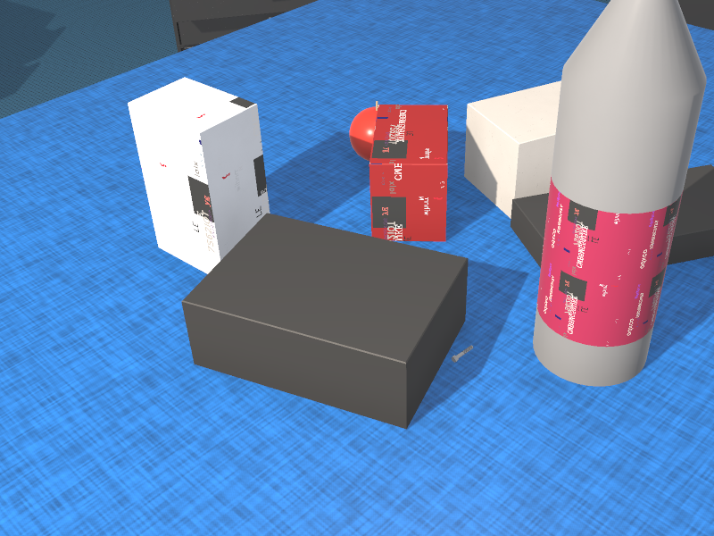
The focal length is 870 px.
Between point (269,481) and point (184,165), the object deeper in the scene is point (184,165).
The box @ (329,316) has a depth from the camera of twenty-five inches.
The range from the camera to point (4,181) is thirty-seven inches.
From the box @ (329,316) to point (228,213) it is seven inches.
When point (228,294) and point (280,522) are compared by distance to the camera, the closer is point (280,522).
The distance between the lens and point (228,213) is twenty-nine inches.
